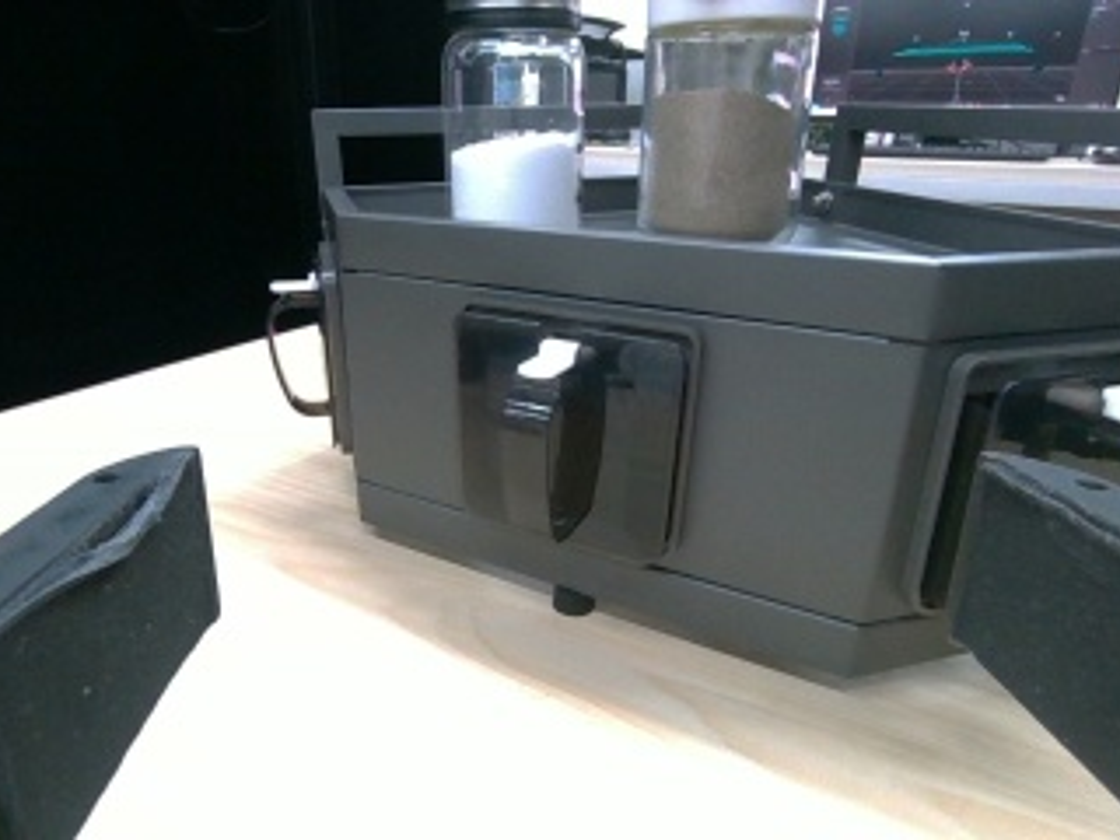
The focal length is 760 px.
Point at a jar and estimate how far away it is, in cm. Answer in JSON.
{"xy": [516, 54], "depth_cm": 30.8}
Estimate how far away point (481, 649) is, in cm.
27.9
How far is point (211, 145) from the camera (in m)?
1.58
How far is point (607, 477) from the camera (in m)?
0.26
